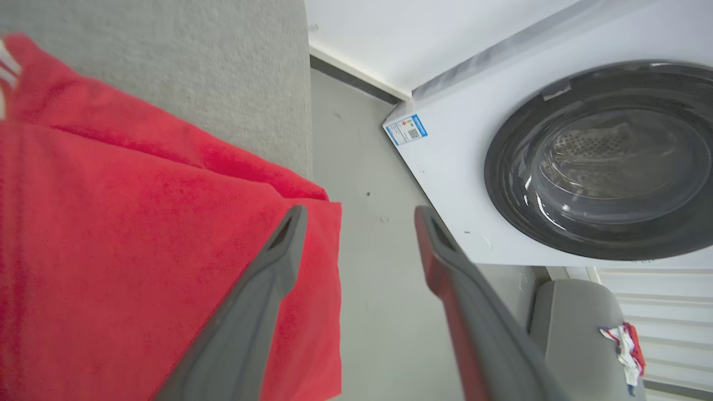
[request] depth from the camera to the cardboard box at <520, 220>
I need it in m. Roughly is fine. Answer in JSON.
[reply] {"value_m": null}
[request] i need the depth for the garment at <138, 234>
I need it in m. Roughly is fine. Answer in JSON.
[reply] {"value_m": 0.12}
